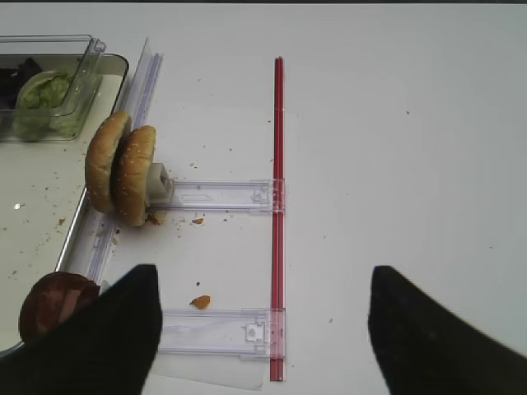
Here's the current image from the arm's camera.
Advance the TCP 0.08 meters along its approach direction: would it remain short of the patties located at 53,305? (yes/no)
Yes
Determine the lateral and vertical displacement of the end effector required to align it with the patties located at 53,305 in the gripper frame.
Left by 145 millimeters; down by 106 millimeters
